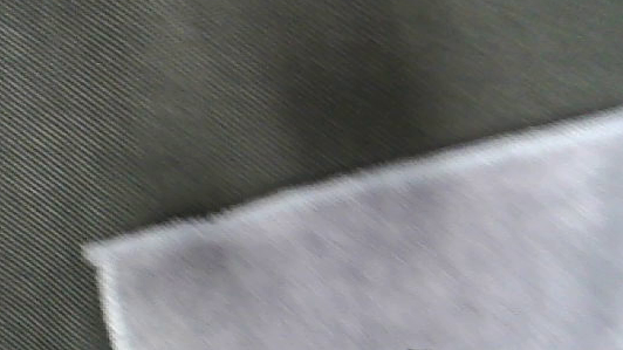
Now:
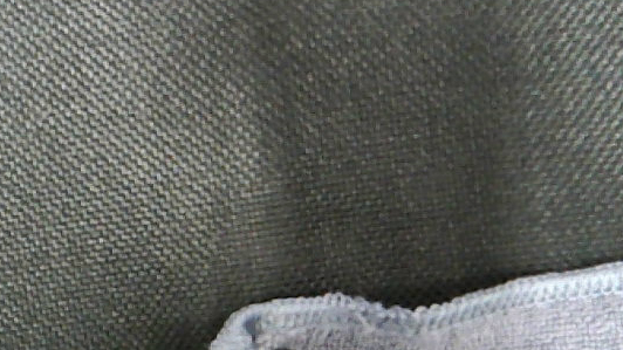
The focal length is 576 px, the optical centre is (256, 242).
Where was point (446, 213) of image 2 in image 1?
[249, 158]
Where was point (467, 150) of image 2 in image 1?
[258, 120]
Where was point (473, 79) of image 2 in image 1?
[258, 77]
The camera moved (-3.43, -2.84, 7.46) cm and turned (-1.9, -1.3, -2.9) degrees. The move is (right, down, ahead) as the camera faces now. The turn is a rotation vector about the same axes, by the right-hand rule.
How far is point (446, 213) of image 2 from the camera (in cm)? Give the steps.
Match in image 1: (249, 158)
Lens distortion: small
Corrected for the turn = (249, 158) rotated by (1.9, 1.3, 2.9) degrees = (267, 138)
Parallax in x = 267 - 446 = -179 px
Pixels from centre = 267 - 256 = 11 px
Depth = (focal length * move right - pixels from centre * move ahead) / parallax = (576 * (-3.43) - 11 * 7.46) / (-179) = (-1975.68 - 82.06) / (-179) = -2057.74 / (-179) = 11.5 cm
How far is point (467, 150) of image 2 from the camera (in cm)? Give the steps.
Match in image 1: (258, 120)
Lens distortion: small
Corrected for the turn = (258, 120) rotated by (1.9, 1.3, 2.9) degrees = (278, 100)
Parallax in x = 278 - 467 = -189 px
Pixels from centre = 278 - 256 = 22 px
Depth = (focal length * move right - pixels from centre * move ahead) / parallax = (576 * (-3.43) - 22 * 7.46) / (-189) = (-1975.68 - 164.12) / (-189) = -2139.8 / (-189) = 11.3 cm
